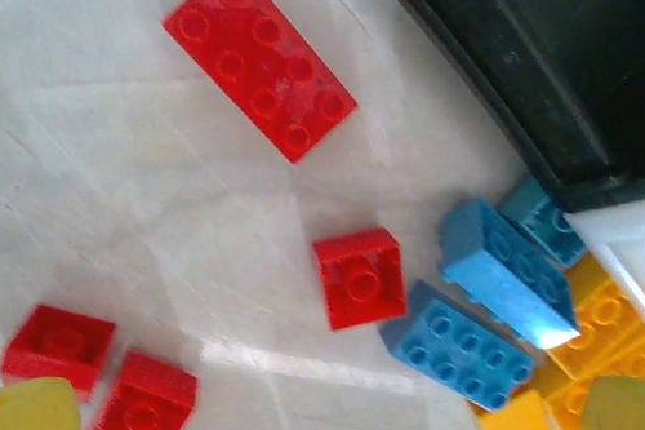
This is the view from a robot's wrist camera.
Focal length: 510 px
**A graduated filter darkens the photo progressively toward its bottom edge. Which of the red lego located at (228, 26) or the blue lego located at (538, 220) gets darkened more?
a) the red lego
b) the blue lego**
b

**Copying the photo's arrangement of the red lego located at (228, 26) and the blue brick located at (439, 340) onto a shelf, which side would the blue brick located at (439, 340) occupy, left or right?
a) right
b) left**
a

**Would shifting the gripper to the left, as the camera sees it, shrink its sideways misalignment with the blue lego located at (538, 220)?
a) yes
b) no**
b

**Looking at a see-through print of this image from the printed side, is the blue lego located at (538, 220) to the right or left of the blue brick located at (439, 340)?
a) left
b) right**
b

